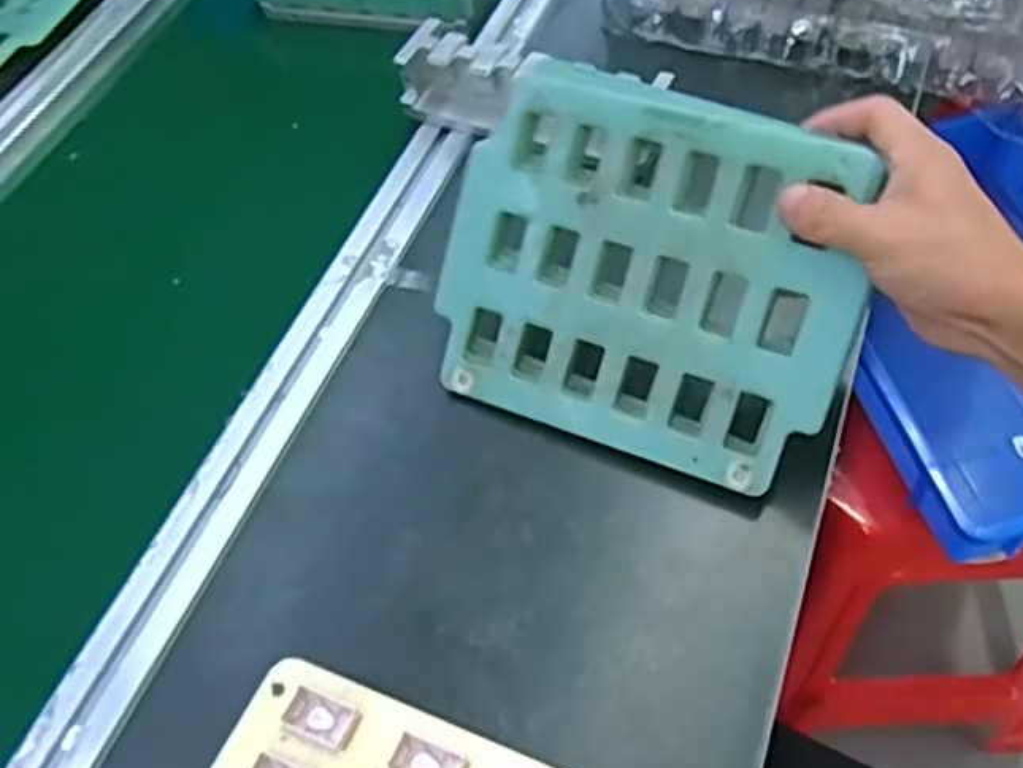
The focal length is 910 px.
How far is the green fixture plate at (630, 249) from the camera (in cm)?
48.5
